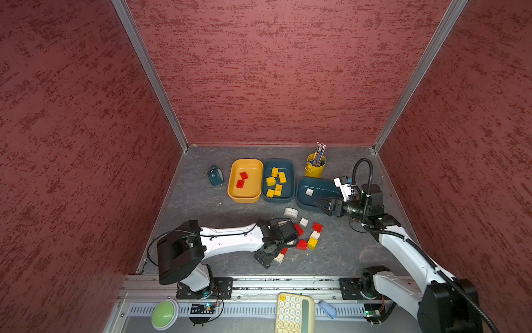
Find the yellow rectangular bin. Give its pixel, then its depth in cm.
(245, 180), 107.9 cm
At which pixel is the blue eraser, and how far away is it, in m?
(327, 307), 0.695 m
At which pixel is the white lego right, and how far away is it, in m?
(315, 234), 0.885 m
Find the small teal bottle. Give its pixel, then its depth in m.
(215, 174), 1.006 m
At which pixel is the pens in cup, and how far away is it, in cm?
(321, 148), 101.0 cm
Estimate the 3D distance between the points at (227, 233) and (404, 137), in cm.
101.2
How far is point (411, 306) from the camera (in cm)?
50.1
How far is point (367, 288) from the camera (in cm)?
67.5
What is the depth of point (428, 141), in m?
0.881
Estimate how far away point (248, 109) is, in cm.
107.8
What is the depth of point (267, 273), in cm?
79.1
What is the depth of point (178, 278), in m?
0.465
